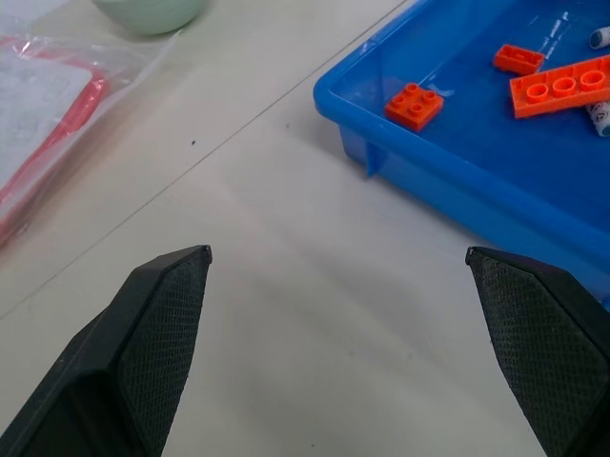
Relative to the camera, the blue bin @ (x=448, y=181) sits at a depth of 18 centimetres.
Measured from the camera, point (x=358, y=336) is 20 centimetres away.
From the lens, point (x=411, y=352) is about 19 centimetres away.
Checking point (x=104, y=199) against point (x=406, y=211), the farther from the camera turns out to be point (x=104, y=199).
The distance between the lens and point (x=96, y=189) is 30 centimetres.
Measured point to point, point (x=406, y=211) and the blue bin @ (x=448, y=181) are 6 centimetres apart.
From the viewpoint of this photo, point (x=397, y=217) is 23 centimetres away.
